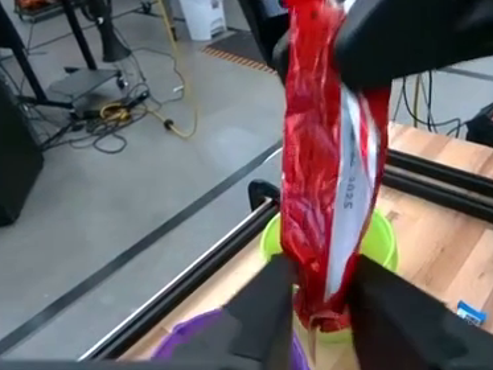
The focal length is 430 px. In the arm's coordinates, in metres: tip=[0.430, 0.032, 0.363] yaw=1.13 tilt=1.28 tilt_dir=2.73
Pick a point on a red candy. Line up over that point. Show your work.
Red candy: at (324, 168)
Where the gripper would land: (320, 271)
Error right in the image ≈ 0.002 m
Error up in the image ≈ 0.005 m
Image right, in the arm's axes = (cos(yaw), sin(yaw)) = (cos(1.13), sin(1.13)) = (0.427, 0.904)
Image up, in the arm's axes = (-sin(yaw), cos(yaw)) = (-0.904, 0.427)
Move = error right × image right + error up × image up = 0.002 × (0.427, 0.904) + 0.005 × (-0.904, 0.427) = (-0.004, 0.004) m
New position = tip + move = (0.430, 0.032) + (-0.004, 0.004) = (0.426, 0.036) m
Distance to move = √((-0.004)² + 0.004²) = 0.006 m
Lined up to begin with (within 0.02 m)? 0.006 < 0.02, so yes
